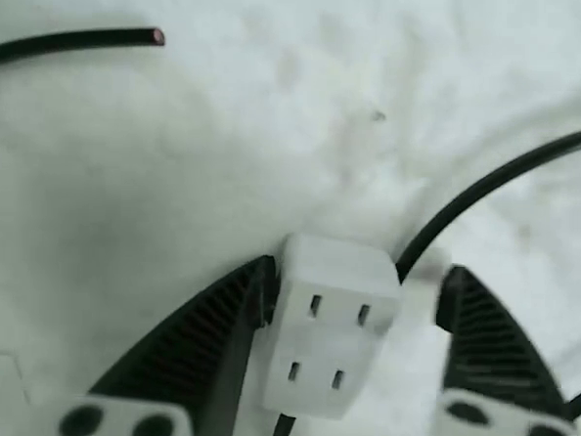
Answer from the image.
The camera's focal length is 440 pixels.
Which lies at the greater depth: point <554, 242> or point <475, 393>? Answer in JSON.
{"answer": "point <554, 242>"}
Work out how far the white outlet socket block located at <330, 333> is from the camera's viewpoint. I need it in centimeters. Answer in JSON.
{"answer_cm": 12.6}
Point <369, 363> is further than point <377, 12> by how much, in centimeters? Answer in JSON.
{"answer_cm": 2.7}
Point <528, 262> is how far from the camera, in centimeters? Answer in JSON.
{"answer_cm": 13.4}
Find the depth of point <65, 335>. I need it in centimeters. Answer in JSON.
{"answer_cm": 14.8}
